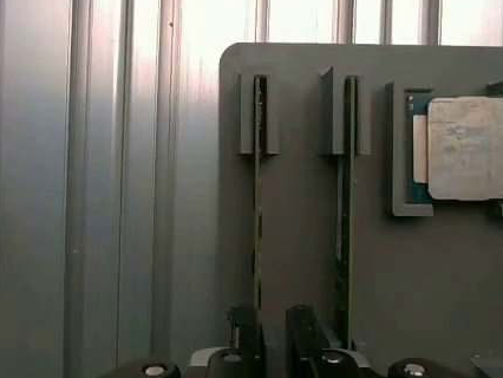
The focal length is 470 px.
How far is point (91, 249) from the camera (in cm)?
21.1
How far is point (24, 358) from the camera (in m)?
0.209
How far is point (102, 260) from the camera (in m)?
0.211
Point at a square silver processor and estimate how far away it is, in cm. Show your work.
Pixel: (472, 130)
Opposite edges: (473, 97), (473, 200)
Apparent span = 200 − 97 = 103 px
Real span ≈ 4.3 cm
Distance from the camera = focal length × real span ÷ apparent span = 470 × 4.3 ÷ 103 = 19.6 cm
